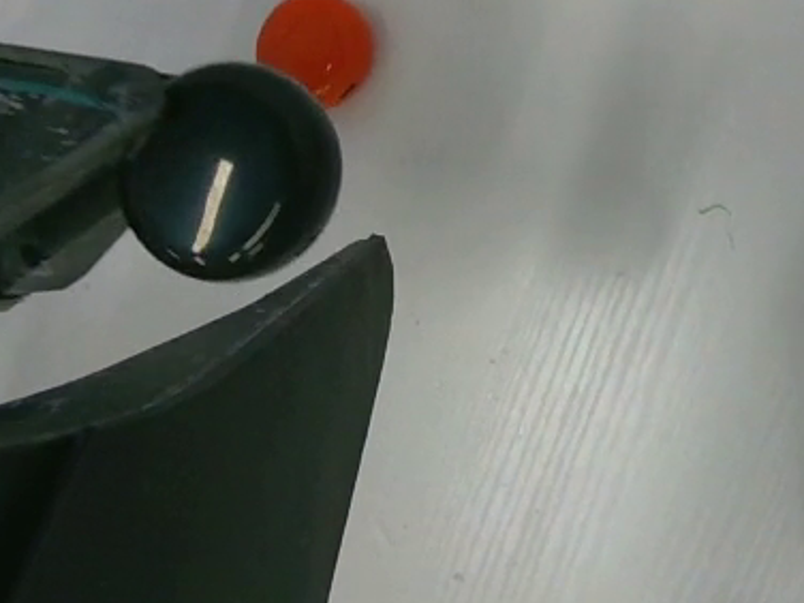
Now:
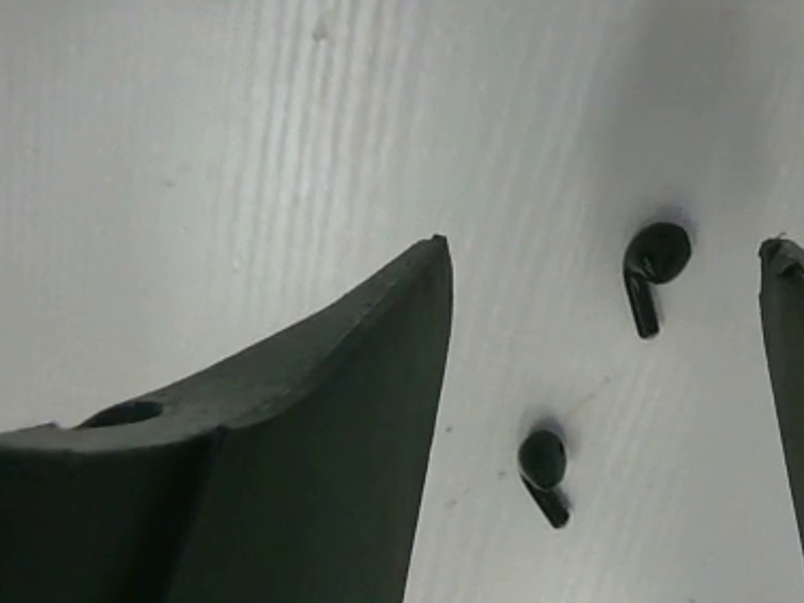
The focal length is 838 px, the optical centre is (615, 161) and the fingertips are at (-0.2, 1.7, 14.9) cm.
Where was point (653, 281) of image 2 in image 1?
out of view
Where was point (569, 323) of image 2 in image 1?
[762, 547]
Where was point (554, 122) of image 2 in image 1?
[777, 364]
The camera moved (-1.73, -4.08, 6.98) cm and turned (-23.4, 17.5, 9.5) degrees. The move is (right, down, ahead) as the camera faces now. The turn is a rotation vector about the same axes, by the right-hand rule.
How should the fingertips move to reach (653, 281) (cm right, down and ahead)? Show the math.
Match in image 1: out of view, so can't triangulate
Depth by eye ≈ 21.3 cm
Right of the camera = (x − centre x) × depth ÷ focal length = (653 − 615) × 21.3 ÷ 838 = 1.0 cm
Down from the camera = (y − centre y) × depth ÷ focal length = (281 − 161) × 21.3 ÷ 838 = 3.1 cm
Offset = (right, down, depth) − fingertips = (1.0, 3.1, 21.3) − (-0.2, 1.7, 14.9) = (1.2, 1.4, 6.4) cm
Would the fingertips close on that exact spot? no
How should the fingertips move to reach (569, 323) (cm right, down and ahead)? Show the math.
Match in image 1: (762, 547)
Lens distortion: small
Corrected for the turn = (762, 547) rotated by (23.4, -17.5, -9.5) degrees = (529, 172)
Disparity in y = 172 − 323 = -151 px
Pixels from centre = 172 − 161 = 11 px
Depth = (focal length × move down − pixels from centre × move ahead) ÷ disparity = (838 × (-4.08) − 11 × 6.98) ÷ (-151) = (-3419.04 − 76.78) ÷ (-151) = -3495.82 ÷ (-151) = 23.2 cm
Right of the camera = (x − centre x) × depth ÷ focal length = (569 − 615) × 23.2 ÷ 838 = -1.3 cm
Down from the camera = (y − centre y) × depth ÷ focal length = (323 − 161) × 23.2 ÷ 838 = 4.5 cm
Offset = (right, down, depth) − fingertips = (-1.3, 4.5, 23.2) − (-0.2, 1.7, 14.9) = (-1.1, 2.8, 8.3) cm
Would the fingertips close on that exact spot? no
